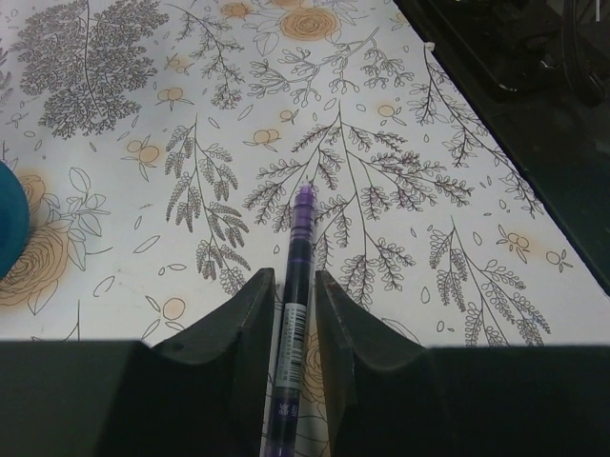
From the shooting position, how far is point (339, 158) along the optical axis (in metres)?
0.19

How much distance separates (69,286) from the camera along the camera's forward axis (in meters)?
0.16

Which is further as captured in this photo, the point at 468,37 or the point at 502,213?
the point at 468,37

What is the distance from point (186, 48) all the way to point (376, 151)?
0.487 ft

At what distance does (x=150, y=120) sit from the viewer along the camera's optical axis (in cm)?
20.9

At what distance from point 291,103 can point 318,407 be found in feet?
0.52

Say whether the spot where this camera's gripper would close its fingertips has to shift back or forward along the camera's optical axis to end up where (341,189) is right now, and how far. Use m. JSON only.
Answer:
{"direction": "forward", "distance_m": 0.029}

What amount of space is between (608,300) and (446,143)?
0.10 meters

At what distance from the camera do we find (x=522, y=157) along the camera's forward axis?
7.20 inches

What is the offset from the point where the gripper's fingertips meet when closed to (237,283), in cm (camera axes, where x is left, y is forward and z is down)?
(2.4, 0.7, 0.3)

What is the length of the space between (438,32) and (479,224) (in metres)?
0.15

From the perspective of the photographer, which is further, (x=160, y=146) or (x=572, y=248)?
(x=160, y=146)

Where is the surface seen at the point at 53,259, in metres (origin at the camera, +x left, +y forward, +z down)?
(0.109, 0.166, 0.012)

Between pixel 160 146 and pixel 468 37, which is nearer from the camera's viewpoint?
pixel 160 146

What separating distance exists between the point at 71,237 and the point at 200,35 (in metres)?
0.16

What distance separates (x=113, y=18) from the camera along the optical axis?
10.49 inches

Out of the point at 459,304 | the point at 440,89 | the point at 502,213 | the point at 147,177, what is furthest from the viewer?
the point at 440,89

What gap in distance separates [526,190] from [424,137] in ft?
0.18

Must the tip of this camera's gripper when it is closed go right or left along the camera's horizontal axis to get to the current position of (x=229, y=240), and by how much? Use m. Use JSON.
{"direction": "left", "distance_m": 0.029}

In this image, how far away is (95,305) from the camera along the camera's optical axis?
6.06 inches

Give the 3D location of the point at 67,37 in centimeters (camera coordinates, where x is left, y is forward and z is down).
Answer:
(16.0, 25.7, -13.5)

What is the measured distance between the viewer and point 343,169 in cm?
18.4

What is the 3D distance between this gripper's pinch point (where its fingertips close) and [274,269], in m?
0.01

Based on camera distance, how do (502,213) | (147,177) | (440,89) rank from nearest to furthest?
(502,213) → (147,177) → (440,89)

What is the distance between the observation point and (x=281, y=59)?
23.2 centimetres

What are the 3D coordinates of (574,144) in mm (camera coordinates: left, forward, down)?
(-139, 186, -44)

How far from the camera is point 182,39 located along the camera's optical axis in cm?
24.9
